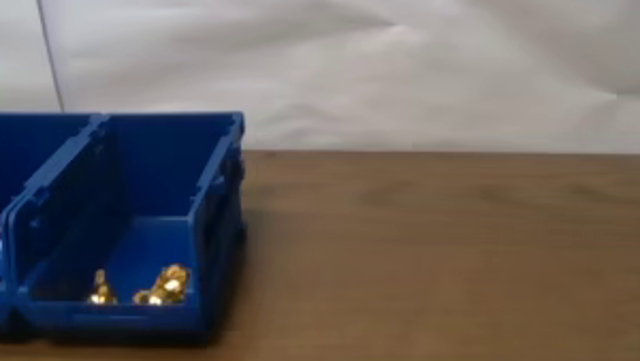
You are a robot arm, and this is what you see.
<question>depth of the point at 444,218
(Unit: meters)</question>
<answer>0.509 m</answer>
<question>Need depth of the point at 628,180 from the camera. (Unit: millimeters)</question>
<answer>554 mm</answer>
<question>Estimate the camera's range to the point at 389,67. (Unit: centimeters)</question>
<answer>58.5 cm</answer>
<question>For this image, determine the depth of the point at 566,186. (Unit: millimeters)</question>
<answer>549 mm</answer>
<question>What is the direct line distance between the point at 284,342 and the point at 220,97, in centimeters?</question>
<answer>28.4 cm</answer>
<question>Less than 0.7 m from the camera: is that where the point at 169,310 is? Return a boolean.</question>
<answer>True</answer>
